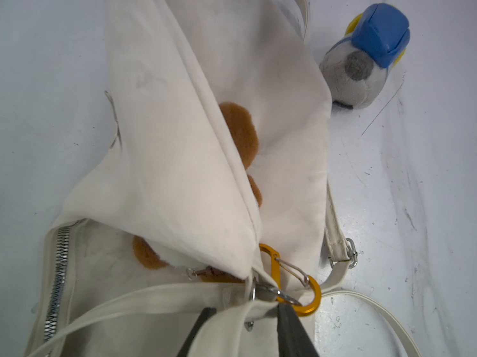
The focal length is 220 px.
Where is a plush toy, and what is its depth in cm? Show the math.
Position in the image: (359, 61)
Endpoints: (339, 40), (389, 70)
Apparent size = sqrt((389 - 339)**2 + (70 - 40)**2) = 58 px
Real size ~ 4.9 cm
Distance from the camera = focal length * real size / apparent size = 220 * 4.9 / 58 = 18.6 cm
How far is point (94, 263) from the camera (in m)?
0.164
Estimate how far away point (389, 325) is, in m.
0.176
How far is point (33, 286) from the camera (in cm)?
15.9
